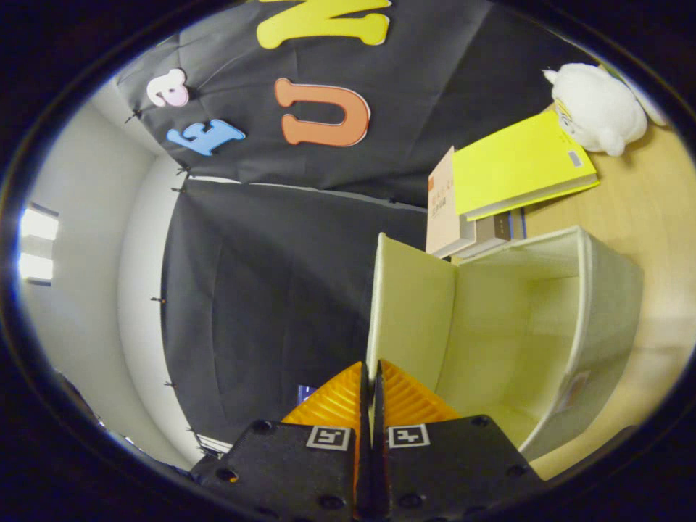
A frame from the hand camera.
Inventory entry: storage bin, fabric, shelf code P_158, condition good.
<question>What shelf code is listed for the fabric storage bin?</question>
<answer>P_158</answer>
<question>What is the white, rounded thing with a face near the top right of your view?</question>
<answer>It looks like a plush toy.</answer>
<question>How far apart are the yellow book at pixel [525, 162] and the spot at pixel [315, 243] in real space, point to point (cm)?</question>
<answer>About 78 centimeters.</answer>
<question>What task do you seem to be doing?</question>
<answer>Possibly reaching toward an open bin; it's not clear.</answer>
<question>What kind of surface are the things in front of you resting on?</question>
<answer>They are resting on a light wood-coloured surface.</answer>
